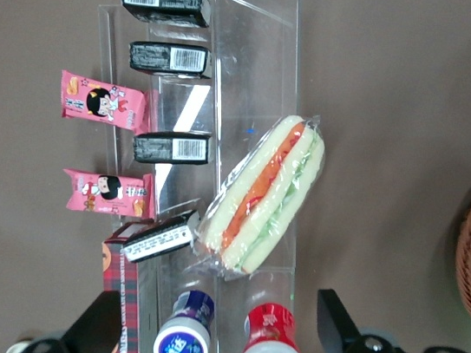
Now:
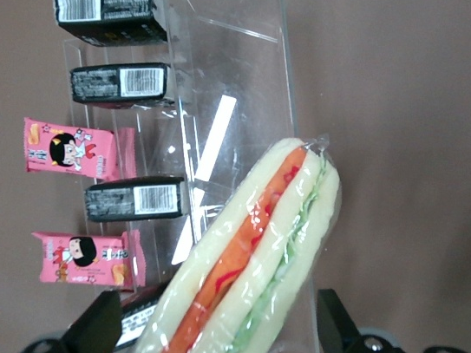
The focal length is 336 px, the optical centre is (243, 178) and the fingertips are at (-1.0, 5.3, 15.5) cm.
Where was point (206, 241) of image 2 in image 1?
[242, 177]
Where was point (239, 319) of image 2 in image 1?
[263, 222]
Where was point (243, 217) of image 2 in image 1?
[264, 164]
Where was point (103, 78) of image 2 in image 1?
[157, 53]
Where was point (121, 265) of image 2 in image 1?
[141, 201]
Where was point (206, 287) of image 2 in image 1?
[243, 203]
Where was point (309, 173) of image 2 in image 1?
[306, 140]
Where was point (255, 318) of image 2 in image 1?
[270, 224]
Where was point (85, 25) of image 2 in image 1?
[144, 8]
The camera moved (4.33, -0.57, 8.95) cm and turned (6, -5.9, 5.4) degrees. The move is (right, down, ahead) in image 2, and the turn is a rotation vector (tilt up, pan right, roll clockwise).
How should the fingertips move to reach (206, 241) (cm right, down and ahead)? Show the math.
Same point in image 1: (242, 177)
Lens distortion: small
With the camera's turn undone = (242, 177) rotated by (-6, 5.9, -5.4) degrees = (278, 211)
Parallax in x = 278 − 206 = 72 px
Pixels from centre = 278 − 243 = 35 px
Depth = (focal length × move right − pixels from centre × move ahead) ÷ parallax = (336 × 4.33 − 35 × 8.95) ÷ 72 = (1454.88 − 313.25) ÷ 72 = 1141.63 ÷ 72 = 15.9 cm
Right of the camera = (x − centre x) × depth ÷ focal length = (206 − 243) × 15.9 ÷ 336 = -1.8 cm
Down from the camera = (y − centre y) × depth ÷ focal length = (241 − 178) × 15.9 ÷ 336 = 3.0 cm
From the fingertips = (right, down, depth) − fingertips = (-1.8, 3.0, 15.9) − (-1.0, 5.3, 15.5) = (-0.8, -2.3, 0.4) cm
Would closing now pinch that exact spot? no
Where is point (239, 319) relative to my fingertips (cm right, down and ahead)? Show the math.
Same point in image 1: (263, 222)
Lens distortion: small
With the camera's turn undone = (263, 222) rotated by (-6, 5.9, -5.4) degrees = (305, 255)
Parallax in x = 305 − 239 = 66 px
Pixels from centre = 305 − 243 = 62 px
Depth = (focal length × move right − pixels from centre × move ahead) ÷ parallax = (336 × 4.33 − 62 × 8.95) ÷ 66 = (1454.88 − 554.9) ÷ 66 = 899.98 ÷ 66 = 13.6 cm
Right of the camera = (x − centre x) × depth ÷ focal length = (239 − 243) × 13.6 ÷ 336 = -0.2 cm
Down from the camera = (y − centre y) × depth ÷ focal length = (319 − 178) × 13.6 ÷ 336 = 5.7 cm
From the fingertips = (right, down, depth) − fingertips = (-0.2, 5.7, 13.6) − (-1.0, 5.3, 15.5) = (0.8, 0.4, -1.9) cm
Would closing now pinch that exact spot? yes
